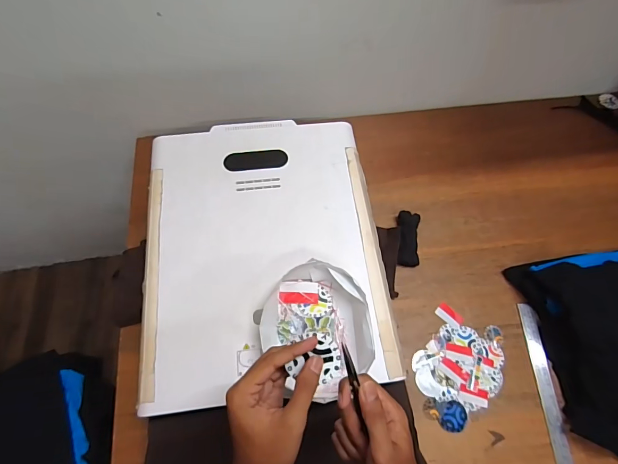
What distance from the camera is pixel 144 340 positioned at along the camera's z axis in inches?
22.12

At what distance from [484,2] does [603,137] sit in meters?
0.476

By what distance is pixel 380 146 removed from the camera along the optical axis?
36.58 inches

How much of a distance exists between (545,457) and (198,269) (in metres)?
0.709

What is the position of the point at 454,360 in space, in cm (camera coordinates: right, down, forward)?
(28.9, 25.5, 71.7)

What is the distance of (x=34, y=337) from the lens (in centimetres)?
145.5

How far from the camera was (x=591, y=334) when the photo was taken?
2.228 ft

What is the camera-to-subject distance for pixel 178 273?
60.8 cm

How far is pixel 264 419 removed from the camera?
1.093 ft

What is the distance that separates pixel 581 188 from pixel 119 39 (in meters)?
1.766

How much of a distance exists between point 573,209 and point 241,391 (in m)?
0.888

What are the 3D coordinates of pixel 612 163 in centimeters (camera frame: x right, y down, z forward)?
(76.9, -17.4, 91.6)

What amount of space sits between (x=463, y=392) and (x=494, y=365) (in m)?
0.086

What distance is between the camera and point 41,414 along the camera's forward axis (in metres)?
0.930

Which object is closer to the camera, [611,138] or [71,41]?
[611,138]

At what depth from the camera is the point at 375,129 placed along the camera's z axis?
0.972 m

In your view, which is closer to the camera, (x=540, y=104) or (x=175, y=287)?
(x=175, y=287)

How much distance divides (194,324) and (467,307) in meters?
0.552

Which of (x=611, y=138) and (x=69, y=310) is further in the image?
(x=69, y=310)

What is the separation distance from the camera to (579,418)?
2.221 ft

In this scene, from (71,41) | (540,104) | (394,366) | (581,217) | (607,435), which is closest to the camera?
(394,366)

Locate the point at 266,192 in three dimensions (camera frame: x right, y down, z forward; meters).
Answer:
(-0.079, -0.073, 0.676)

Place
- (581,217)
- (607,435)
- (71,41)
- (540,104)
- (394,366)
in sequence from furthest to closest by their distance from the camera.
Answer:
(71,41)
(540,104)
(581,217)
(607,435)
(394,366)
